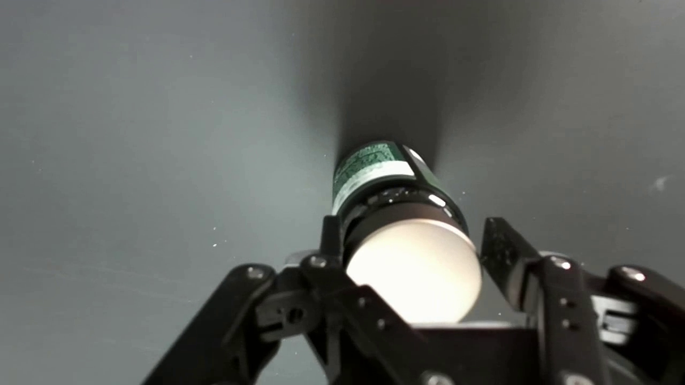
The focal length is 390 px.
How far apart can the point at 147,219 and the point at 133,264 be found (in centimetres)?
4.0

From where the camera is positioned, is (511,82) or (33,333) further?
(33,333)

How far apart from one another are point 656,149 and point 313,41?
0.236 m

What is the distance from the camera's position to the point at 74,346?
1.006 ft

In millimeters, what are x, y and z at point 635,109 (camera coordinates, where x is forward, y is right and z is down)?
(251, 186, -54)

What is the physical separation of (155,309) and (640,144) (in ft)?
1.184

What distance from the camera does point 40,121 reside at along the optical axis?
0.243m

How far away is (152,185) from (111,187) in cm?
2.7

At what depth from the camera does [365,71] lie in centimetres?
23.7

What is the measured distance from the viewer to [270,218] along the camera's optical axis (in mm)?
272

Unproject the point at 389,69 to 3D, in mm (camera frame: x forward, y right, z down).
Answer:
(237, 27, -76)

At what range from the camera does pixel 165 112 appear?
243 millimetres

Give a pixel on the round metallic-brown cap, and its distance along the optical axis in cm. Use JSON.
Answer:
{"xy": [415, 267], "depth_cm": 15.0}

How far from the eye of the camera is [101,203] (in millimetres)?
264

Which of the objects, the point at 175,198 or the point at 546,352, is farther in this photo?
the point at 175,198

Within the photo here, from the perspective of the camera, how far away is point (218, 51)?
0.231 meters

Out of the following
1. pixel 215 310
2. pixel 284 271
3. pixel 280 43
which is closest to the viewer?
pixel 215 310

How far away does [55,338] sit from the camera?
0.997 ft
